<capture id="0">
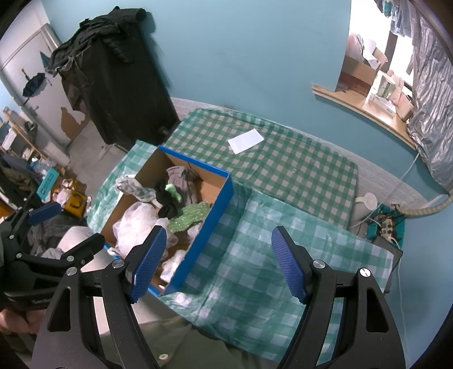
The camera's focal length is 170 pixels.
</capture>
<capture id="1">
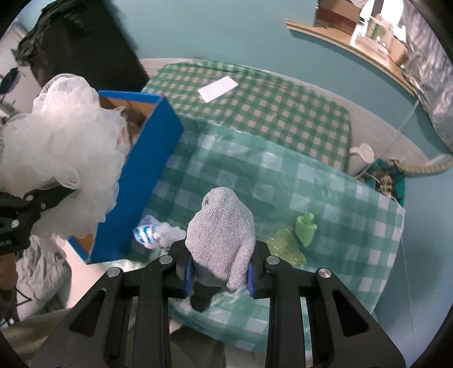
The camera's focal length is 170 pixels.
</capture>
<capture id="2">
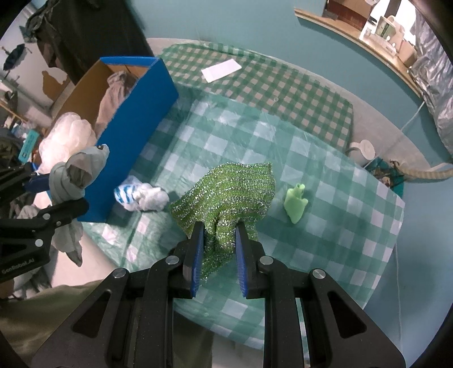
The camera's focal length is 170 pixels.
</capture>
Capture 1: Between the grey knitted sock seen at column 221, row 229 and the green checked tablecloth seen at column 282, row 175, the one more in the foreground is the grey knitted sock.
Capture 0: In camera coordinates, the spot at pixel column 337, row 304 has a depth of 289mm.
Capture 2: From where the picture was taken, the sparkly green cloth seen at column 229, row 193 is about 114mm away.
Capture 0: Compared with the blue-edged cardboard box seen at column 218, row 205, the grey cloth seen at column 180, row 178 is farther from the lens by 82mm.
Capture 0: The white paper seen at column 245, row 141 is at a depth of 980mm.
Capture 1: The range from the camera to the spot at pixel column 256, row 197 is 302mm.
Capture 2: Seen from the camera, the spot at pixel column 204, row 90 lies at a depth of 328mm.
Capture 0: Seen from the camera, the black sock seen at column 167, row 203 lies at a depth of 406mm.
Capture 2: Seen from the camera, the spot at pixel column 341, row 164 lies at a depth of 265mm.
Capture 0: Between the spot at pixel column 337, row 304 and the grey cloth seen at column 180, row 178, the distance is 550mm.
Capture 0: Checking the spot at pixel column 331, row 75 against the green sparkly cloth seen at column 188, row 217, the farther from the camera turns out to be the spot at pixel column 331, row 75.
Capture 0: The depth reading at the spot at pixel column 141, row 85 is 946mm.
